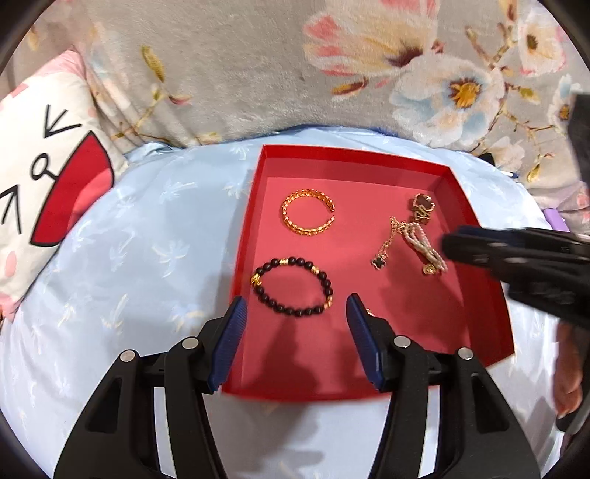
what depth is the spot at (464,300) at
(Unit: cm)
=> 18.7 centimetres
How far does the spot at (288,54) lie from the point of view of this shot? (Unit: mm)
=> 226 millimetres
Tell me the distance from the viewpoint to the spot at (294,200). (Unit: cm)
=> 25.2 centimetres
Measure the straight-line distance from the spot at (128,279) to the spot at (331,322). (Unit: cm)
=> 21.0 centimetres
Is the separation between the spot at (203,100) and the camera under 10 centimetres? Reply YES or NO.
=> NO
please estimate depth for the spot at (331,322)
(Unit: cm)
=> 17.9 centimetres
